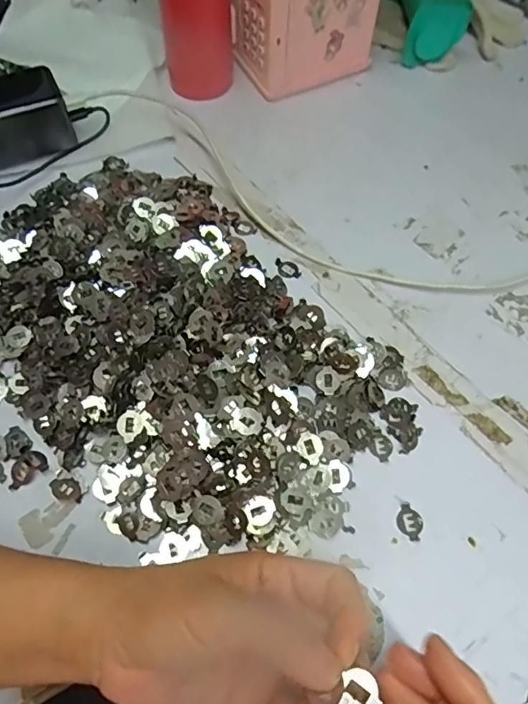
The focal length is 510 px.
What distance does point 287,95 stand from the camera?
52.0cm

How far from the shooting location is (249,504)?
0.313m

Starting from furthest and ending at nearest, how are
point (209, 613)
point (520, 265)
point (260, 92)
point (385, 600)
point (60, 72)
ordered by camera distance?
point (260, 92), point (60, 72), point (520, 265), point (385, 600), point (209, 613)

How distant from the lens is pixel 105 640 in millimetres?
221

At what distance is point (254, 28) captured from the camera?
1.598 feet

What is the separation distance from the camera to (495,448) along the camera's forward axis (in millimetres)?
347

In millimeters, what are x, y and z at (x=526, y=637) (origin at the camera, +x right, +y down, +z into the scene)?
(150, 165, 291)

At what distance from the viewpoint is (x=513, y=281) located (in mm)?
417

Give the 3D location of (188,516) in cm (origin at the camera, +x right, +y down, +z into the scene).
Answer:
(-4.7, 10.2, 30.6)

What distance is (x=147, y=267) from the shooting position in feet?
1.224

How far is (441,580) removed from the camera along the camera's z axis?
305 mm

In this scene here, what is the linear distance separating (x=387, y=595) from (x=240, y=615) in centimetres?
13.1

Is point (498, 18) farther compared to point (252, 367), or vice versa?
point (498, 18)

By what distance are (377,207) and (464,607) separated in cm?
31.6

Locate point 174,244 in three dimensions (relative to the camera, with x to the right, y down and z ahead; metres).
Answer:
(-0.070, -0.081, 0.390)

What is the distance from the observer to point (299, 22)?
18.32 inches

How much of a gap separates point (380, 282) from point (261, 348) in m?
0.125

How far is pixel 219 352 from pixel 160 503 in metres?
0.106

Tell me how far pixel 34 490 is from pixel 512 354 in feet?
1.151

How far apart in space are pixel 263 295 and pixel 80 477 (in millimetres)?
183

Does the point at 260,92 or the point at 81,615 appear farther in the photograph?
the point at 260,92

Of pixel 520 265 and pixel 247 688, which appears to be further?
pixel 520 265

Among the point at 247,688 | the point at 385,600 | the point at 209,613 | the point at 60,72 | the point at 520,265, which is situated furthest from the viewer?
the point at 60,72
